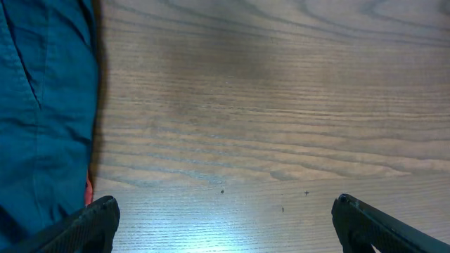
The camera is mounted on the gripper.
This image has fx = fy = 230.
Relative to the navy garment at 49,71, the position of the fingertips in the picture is lower.
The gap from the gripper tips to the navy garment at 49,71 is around 9.3 inches.
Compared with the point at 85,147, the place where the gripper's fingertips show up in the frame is lower.
